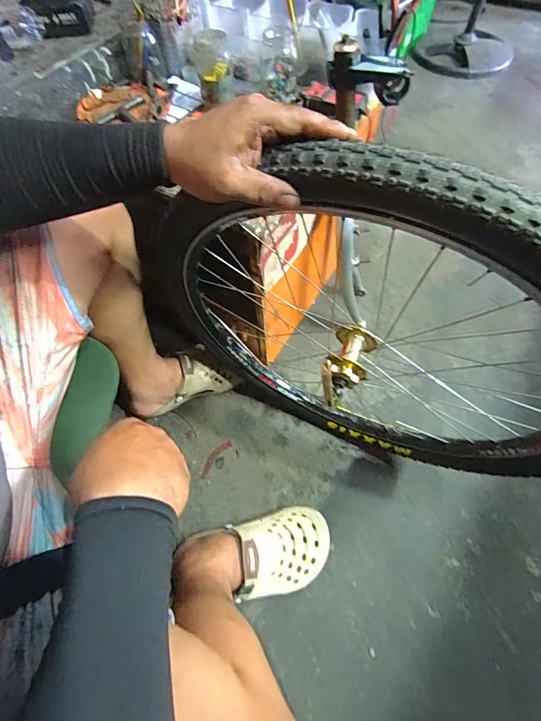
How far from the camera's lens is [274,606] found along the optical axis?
0.733 m

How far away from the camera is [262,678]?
1.191 ft

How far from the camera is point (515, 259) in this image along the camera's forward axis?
0.915 ft

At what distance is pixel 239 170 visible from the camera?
0.284 m

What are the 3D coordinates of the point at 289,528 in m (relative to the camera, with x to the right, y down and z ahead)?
(0.032, 0.291, 0.719)

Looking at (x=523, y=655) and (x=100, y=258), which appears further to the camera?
(x=523, y=655)

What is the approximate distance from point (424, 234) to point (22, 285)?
17.57 inches

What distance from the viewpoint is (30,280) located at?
0.427 metres

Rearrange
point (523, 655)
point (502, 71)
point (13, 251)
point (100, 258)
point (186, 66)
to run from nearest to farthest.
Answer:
1. point (13, 251)
2. point (100, 258)
3. point (186, 66)
4. point (523, 655)
5. point (502, 71)

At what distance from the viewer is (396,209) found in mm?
277

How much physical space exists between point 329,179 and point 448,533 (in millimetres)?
743

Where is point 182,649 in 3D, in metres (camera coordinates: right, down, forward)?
(-0.073, 0.229, 0.337)

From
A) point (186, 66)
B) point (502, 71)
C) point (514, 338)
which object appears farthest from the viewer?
point (502, 71)

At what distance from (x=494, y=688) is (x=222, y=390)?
68.5cm

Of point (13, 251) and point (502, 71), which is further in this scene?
point (502, 71)

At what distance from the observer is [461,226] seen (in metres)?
0.265

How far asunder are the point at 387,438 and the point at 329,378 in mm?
307

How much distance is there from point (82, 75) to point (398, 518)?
1.009 m

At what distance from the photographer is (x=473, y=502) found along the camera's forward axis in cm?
79.0

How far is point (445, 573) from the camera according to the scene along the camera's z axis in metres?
0.752

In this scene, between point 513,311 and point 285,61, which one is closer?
point 285,61

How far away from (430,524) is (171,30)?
1.042 metres

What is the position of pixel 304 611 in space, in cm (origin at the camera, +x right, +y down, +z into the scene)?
(5.7, 43.1, 72.9)
